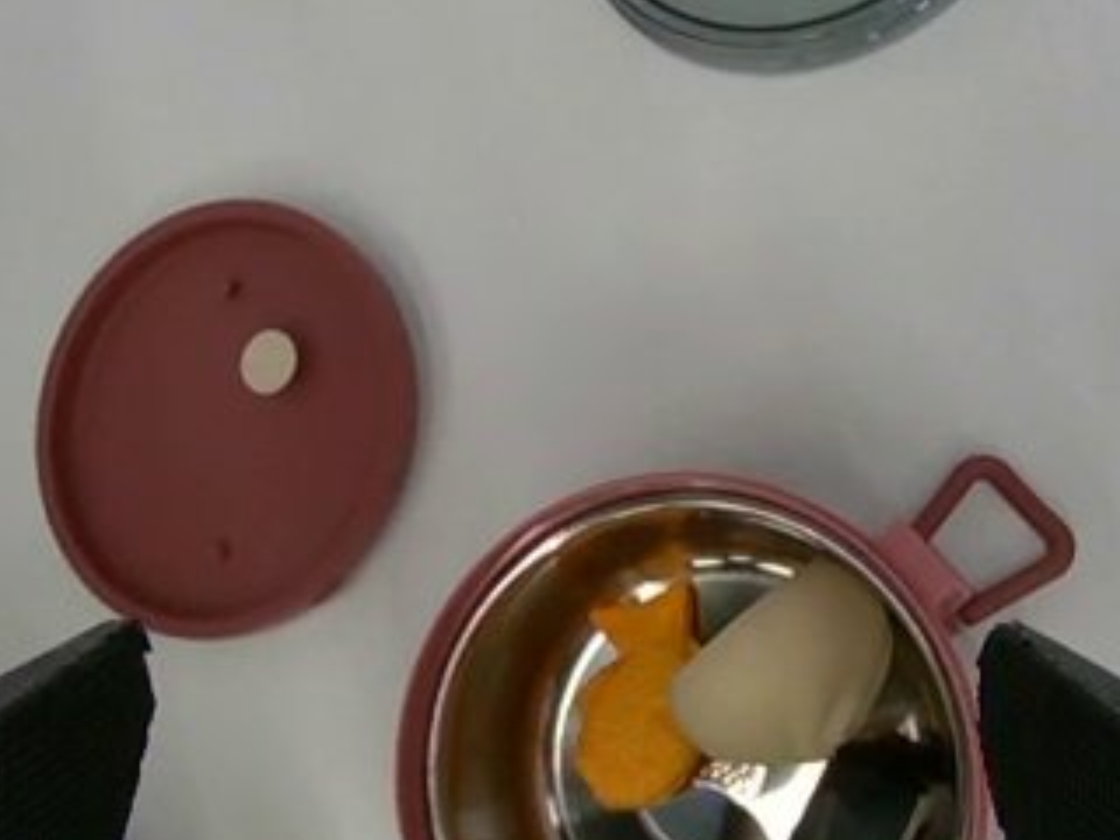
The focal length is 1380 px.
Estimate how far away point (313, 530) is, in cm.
43.6
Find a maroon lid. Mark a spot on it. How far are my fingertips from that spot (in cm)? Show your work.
Where the fingertips would meet: pixel (553, 639), depth ≈ 14.9 cm
Maroon lid: pixel (211, 502), depth ≈ 45.2 cm
Forward = object depth - fingertip depth = 45.2 - 14.9 = 30.3 cm
Right of the fingertips ≈ -12.0 cm
Down from the fingertips ≈ -0.4 cm
Distance = sqrt(forward^2 + right^2 + down^2) = sqrt(30.3^2 + (-12.0)^2 + (-0.4)^2) = 32.6 cm
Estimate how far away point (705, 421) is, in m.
0.401
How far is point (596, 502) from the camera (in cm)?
34.4
